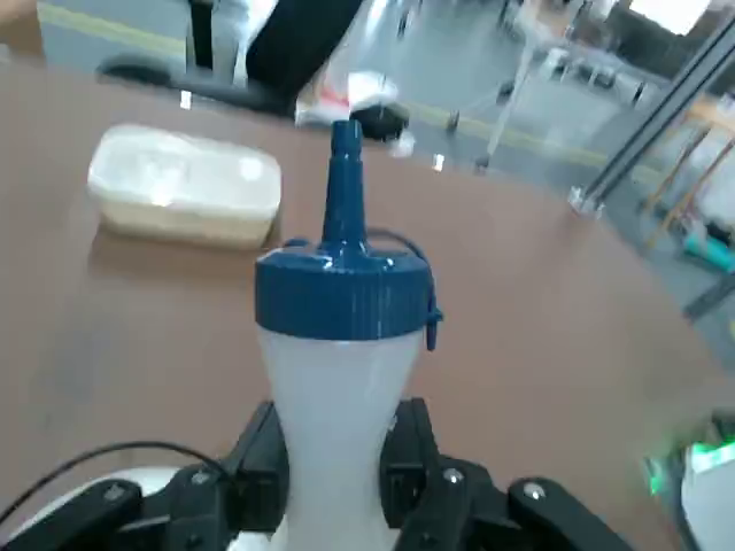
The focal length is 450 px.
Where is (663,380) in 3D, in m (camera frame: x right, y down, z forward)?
(0.416, 0.143, 0.628)

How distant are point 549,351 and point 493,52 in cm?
478.3

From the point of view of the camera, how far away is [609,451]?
508 millimetres

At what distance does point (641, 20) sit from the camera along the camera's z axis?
225.8cm

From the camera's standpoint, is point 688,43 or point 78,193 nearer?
point 78,193

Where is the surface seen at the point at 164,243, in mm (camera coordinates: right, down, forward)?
(-234, -41, 501)

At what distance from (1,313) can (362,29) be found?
2106 millimetres

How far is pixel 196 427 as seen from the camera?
0.378 meters

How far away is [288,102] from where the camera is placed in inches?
43.94

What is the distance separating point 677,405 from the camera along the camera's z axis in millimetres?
599

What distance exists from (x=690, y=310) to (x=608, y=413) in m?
1.047

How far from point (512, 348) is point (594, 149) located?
3290 millimetres

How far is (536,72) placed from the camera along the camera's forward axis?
231.1cm

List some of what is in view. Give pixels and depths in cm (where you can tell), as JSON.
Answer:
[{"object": "dark blue cap", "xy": [342, 288], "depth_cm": 10.2}, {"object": "transparent sauce bottle", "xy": [335, 367]}]

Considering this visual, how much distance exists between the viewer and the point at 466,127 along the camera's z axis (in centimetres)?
304.3

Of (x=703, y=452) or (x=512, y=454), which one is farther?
(x=703, y=452)

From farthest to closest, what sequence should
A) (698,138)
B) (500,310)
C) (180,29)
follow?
(180,29)
(698,138)
(500,310)

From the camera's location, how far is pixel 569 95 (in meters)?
2.415
